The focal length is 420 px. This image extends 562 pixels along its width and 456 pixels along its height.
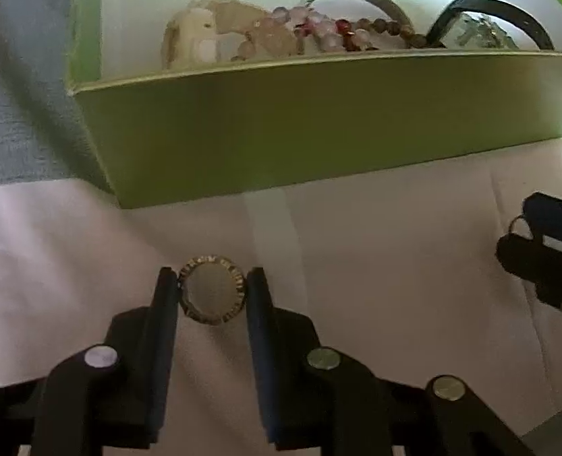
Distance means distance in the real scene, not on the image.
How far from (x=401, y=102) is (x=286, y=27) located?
7.0cm

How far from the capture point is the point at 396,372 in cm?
14.1

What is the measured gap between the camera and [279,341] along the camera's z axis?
9.3 centimetres

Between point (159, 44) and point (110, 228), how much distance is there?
94 millimetres

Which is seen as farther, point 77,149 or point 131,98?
point 77,149

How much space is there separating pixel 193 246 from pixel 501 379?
0.444ft

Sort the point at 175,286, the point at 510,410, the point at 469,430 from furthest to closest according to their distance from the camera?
the point at 510,410
the point at 175,286
the point at 469,430

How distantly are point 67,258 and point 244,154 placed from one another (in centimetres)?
7.4

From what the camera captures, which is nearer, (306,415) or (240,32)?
(306,415)

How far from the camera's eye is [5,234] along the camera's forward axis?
0.434ft

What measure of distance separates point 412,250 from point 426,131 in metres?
0.046

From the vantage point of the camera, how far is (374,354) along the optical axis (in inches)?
5.59

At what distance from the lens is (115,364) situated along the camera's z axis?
0.252 feet

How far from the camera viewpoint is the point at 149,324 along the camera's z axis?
93mm

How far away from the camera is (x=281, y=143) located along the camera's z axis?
12.8 cm

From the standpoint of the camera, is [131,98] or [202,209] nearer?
[131,98]

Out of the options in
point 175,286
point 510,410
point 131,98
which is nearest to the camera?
point 131,98

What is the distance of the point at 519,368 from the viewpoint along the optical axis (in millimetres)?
148

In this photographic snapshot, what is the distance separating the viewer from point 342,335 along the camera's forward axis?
0.143 m

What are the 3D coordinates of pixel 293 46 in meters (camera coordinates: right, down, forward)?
(0.007, -0.075, 0.162)

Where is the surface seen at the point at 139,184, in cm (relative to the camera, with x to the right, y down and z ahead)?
(-4.6, -1.4, 13.1)

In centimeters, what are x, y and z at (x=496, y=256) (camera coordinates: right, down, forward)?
(8.6, 1.3, 14.9)

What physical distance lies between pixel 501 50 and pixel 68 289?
16.5 centimetres
